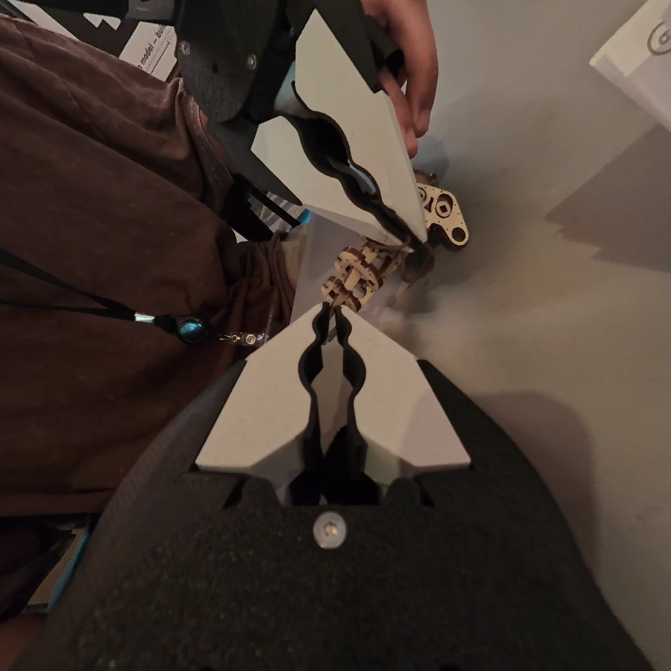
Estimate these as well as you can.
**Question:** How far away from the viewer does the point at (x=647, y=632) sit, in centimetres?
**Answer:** 6.9cm.

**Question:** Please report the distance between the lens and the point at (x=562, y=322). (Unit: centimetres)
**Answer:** 10.8cm.

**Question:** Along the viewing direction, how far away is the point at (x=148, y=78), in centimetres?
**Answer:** 35.2cm.

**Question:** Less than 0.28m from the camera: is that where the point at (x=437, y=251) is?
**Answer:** Yes.

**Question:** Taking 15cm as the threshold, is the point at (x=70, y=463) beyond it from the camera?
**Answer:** Yes.

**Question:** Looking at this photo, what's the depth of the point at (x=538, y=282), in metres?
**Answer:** 0.119m.

